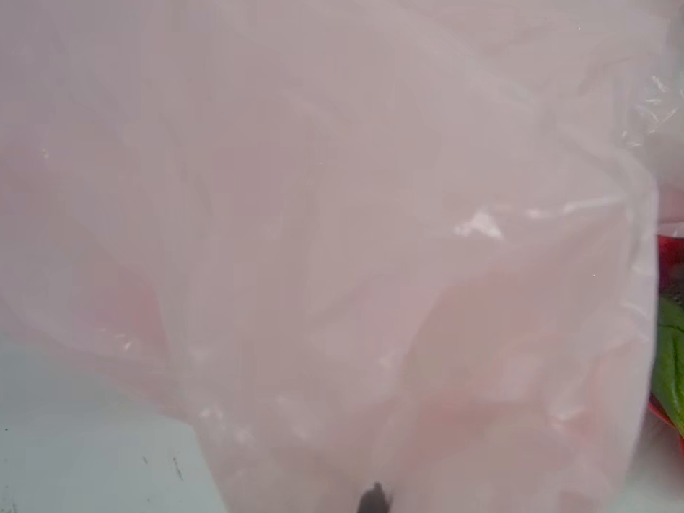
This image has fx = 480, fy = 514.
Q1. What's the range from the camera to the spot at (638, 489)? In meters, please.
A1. 0.280 meters from the camera.

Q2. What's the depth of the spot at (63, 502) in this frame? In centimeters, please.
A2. 28.0 centimeters, roughly.

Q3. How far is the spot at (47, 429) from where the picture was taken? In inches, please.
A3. The depth is 11.6 inches.

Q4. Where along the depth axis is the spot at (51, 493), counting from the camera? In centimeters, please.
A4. 28.2 centimeters.

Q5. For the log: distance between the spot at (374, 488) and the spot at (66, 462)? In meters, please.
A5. That's roughly 0.265 meters.

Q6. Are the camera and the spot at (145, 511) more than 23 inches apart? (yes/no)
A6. no

